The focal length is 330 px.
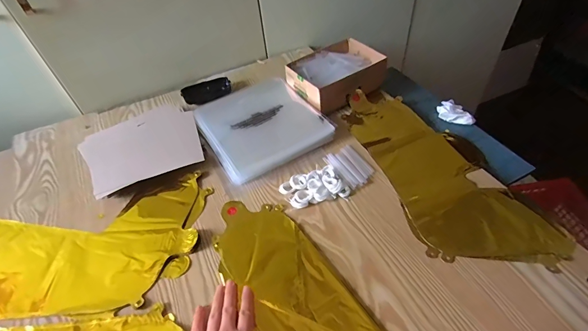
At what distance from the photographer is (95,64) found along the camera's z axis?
71.1 cm

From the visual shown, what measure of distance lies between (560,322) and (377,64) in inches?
21.59

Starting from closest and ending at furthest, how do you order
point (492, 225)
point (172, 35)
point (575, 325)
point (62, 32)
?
point (575, 325) → point (492, 225) → point (62, 32) → point (172, 35)

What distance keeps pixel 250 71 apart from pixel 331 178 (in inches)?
17.48

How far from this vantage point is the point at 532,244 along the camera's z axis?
1.546 ft

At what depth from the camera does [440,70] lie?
1163 millimetres

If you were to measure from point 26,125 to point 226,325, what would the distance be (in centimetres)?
87.5

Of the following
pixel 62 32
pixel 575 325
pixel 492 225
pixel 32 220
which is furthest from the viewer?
pixel 62 32

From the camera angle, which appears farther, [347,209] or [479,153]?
[479,153]

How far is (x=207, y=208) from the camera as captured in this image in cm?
55.7

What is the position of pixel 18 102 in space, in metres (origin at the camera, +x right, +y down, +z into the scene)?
(-0.733, -0.166, 0.884)

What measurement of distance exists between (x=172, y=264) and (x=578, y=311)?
21.67 inches

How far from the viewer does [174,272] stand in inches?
19.00

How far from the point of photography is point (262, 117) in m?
0.667

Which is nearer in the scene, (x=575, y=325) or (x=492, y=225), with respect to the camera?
(x=575, y=325)

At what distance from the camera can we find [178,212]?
55.3 centimetres

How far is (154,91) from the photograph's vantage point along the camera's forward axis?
2.656 feet

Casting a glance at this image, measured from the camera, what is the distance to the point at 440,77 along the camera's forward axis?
118.9 cm

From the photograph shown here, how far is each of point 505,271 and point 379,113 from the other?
0.374m

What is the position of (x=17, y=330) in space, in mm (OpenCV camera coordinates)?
(-371, 221, 439)

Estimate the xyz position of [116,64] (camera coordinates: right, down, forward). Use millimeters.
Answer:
(-392, -223, 735)

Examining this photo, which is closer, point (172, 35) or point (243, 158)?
point (243, 158)

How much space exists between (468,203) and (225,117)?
47.5 cm
